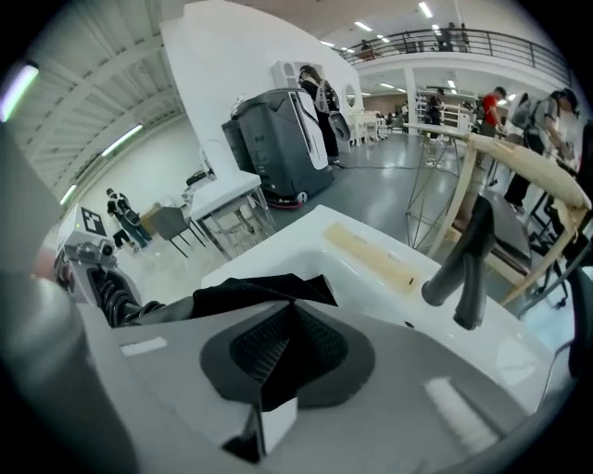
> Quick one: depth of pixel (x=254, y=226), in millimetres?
Depth: 1579 mm.
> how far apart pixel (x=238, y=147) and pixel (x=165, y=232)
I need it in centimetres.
I'd say 143.0 cm.
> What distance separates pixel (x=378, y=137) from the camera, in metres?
About 3.130 m from the camera.
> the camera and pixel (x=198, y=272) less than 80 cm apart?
no
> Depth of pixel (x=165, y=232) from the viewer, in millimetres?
Close to 1454 mm.
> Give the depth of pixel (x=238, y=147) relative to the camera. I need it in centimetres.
Looks like 146.4 cm.
